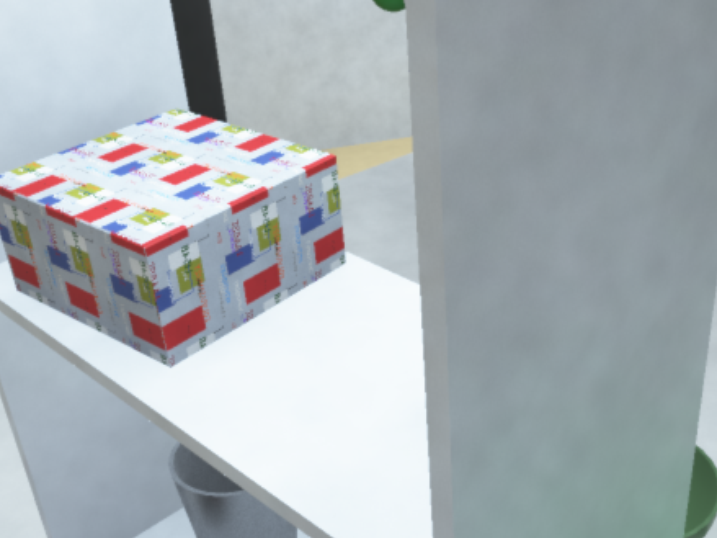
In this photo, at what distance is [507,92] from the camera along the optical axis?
10.43 inches

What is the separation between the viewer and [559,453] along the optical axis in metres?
0.351

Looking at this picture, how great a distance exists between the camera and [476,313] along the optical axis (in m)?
0.288

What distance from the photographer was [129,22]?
61.4 centimetres

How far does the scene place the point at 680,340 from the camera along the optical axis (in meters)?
0.392

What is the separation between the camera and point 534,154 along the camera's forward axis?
0.282 meters

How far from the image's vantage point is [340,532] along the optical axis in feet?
1.268

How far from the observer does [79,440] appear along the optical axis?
685mm

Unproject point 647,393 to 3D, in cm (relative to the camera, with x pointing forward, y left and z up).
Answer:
(38.7, -11.6, -5.0)

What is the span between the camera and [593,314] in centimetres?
33.6
